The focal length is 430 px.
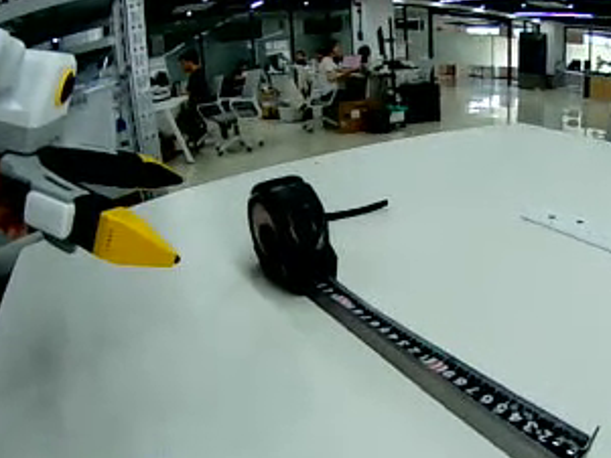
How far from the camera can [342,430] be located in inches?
9.07

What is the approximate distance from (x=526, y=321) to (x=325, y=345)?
0.516ft

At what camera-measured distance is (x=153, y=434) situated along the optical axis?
9.65 inches

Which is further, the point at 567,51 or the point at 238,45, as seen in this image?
the point at 238,45

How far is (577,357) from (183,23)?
7078 mm

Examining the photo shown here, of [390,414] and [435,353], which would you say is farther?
[435,353]

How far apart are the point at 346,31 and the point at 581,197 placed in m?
6.477

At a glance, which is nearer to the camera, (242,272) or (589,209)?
(242,272)

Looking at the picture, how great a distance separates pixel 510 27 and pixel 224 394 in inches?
253.41

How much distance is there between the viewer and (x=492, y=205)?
0.532 meters

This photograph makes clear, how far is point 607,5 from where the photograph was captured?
4.290m

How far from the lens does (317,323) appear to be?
1.111ft

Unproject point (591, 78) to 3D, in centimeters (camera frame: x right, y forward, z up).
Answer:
(338.1, 419.4, 199.1)

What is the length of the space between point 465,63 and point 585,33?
6.028ft

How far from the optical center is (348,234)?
496mm

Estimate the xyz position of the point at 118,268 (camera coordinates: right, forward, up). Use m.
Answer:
(-0.237, 0.505, -0.044)

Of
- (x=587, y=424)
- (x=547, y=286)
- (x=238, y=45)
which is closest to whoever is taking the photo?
(x=587, y=424)

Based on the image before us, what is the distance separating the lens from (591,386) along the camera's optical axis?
0.218 m

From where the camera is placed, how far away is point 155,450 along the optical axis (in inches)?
9.11

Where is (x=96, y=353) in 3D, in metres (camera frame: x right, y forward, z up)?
(-0.190, 0.339, -0.103)

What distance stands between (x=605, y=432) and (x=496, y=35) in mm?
6547

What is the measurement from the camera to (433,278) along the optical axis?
0.378 m

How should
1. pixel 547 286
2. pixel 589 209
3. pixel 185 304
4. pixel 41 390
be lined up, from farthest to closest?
pixel 589 209
pixel 185 304
pixel 547 286
pixel 41 390
